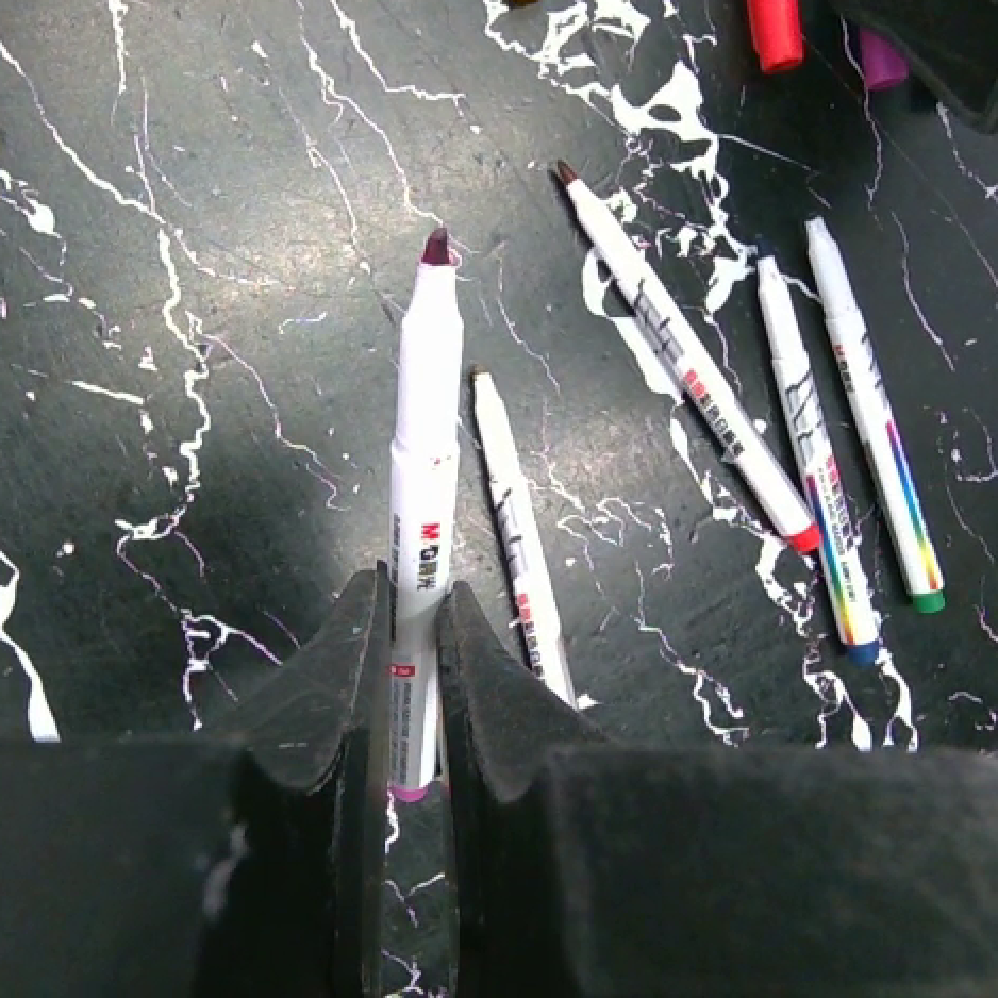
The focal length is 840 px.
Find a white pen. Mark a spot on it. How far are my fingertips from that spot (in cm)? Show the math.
Where the fingertips would meet: pixel (415, 599), depth ≈ 14.9 cm
White pen: pixel (845, 322), depth ≈ 24.4 cm
Forward = object depth - fingertip depth = 24.4 - 14.9 = 9.5 cm
Right of the fingertips ≈ 12.5 cm
Down from the fingertips ≈ -6.9 cm
Straight-line distance = √(forward² + right² + down²) = √(9.5² + 12.5² + (-6.9)²) = 17.1 cm
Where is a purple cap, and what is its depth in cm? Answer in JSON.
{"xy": [882, 62], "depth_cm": 23.7}
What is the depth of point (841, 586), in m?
0.253
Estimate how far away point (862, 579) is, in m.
0.253
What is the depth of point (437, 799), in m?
0.240
